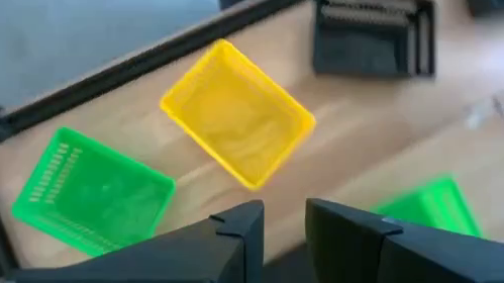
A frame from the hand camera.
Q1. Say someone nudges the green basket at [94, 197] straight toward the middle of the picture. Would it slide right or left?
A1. Right.

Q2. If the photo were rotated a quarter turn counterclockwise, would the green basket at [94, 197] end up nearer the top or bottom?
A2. Bottom.

